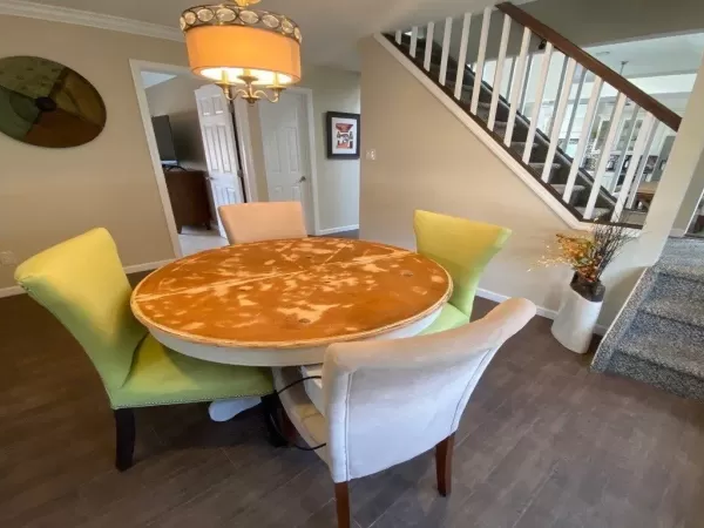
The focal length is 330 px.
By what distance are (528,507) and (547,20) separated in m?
3.93

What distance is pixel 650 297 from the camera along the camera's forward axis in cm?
191

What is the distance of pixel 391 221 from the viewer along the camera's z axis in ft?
11.5

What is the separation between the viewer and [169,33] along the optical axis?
124 inches

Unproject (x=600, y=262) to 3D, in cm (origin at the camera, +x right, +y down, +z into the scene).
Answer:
(154, -1, 194)

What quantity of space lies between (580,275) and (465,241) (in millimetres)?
988

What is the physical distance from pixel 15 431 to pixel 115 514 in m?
0.79

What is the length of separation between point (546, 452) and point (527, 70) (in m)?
3.05

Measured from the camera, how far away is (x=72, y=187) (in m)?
3.08

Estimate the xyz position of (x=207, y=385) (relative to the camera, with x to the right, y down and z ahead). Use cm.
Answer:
(-51, 43, 121)

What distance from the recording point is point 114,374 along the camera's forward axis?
1.20 meters

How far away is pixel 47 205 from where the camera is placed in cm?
303

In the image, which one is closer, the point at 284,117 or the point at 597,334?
the point at 597,334

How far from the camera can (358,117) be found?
4.67 metres

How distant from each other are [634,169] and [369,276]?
73.2 inches

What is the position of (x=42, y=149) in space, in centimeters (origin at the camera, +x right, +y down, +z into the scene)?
(-252, -94, 291)

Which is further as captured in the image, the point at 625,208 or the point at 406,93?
the point at 406,93

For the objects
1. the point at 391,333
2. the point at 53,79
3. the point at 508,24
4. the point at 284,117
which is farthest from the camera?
the point at 284,117

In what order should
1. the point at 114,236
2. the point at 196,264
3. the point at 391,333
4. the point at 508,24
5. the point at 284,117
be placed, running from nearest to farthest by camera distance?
1. the point at 391,333
2. the point at 196,264
3. the point at 508,24
4. the point at 114,236
5. the point at 284,117

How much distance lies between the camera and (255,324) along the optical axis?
3.53ft

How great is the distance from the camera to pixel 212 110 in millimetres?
4111

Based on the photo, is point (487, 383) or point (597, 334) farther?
point (597, 334)

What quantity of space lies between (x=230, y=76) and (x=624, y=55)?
5.21 metres
